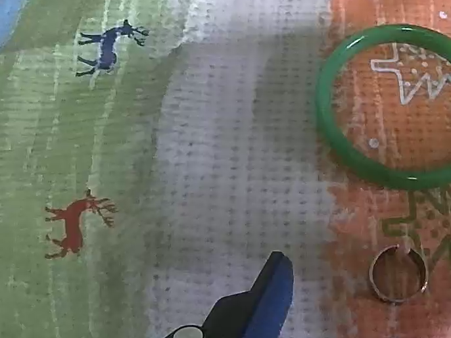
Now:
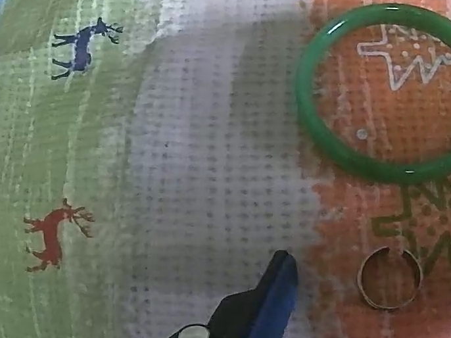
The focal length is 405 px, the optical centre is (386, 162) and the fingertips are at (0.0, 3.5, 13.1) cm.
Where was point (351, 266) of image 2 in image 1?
[361, 263]
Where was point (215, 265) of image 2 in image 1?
[234, 258]
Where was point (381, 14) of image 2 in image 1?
[393, 33]
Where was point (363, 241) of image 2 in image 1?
[372, 239]
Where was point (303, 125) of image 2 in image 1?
[321, 132]
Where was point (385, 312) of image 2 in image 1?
[392, 304]
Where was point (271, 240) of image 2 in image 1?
[287, 235]
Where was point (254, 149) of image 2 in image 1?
[274, 152]
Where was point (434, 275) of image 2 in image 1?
[436, 273]
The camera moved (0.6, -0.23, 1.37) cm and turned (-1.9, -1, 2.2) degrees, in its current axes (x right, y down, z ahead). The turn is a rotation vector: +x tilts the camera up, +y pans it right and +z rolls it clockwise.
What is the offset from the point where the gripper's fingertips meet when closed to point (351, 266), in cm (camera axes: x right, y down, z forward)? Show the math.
Same point in image 1: (361, 263)
Lens distortion: small
Without the rotation = (361, 263) rotated by (1.9, 1, -2.2) degrees = (372, 250)
Parallax in x = 372 − 351 = 21 px
Pixels from centre = 372 − 386 = -14 px
Depth = (focal length × move right − pixels from centre × move ahead) ÷ parallax = (405 × 0.6 − (-14) × 1.37) ÷ 21 = (243 − (-19.18)) ÷ 21 = 262.18 ÷ 21 = 12.5 cm
Right of the camera = (x − centre x) × depth ÷ focal length = (351 − 386) × 12.5 ÷ 405 = -1.1 cm
Down from the camera = (y − centre y) × depth ÷ focal length = (266 − 162) × 12.5 ÷ 405 = 3.2 cm
Offset = (right, down, depth) − fingertips = (-1.1, 3.2, 12.5) − (0.0, 3.5, 13.1) = (-1.1, -0.3, -0.6) cm
Would the fingertips close on that exact spot? yes
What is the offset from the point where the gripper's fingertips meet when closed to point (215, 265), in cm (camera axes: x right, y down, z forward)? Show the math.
Same point in image 1: (234, 258)
Lens distortion: too large to triangulate
Depth by eye ≈ 11.7 cm
Right of the camera ≈ -5.4 cm
Down from the camera ≈ 3.3 cm
Offset = (right, down, depth) − fingertips = (-5.4, 3.3, 11.7) − (0.0, 3.5, 13.1) = (-5.4, -0.2, -1.4) cm
Would the fingertips close on that exact spot? no
